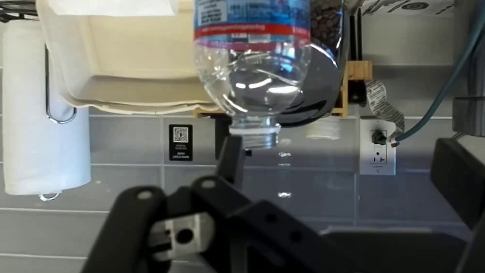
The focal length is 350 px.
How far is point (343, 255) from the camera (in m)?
0.076
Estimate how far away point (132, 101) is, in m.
0.457
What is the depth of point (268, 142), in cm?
18.9
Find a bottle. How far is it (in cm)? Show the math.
Position in the image: (253, 50)
Edge pixels: (194, 43), (309, 41)
Apparent size = √((309 − 194)² + (43 − 41)²) = 115 px
Real size ≈ 5.8 cm
Distance = focal length × real size ÷ apparent size = 350 × 5.8 ÷ 115 = 17.7 cm
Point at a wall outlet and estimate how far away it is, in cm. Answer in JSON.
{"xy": [376, 155], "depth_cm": 68.0}
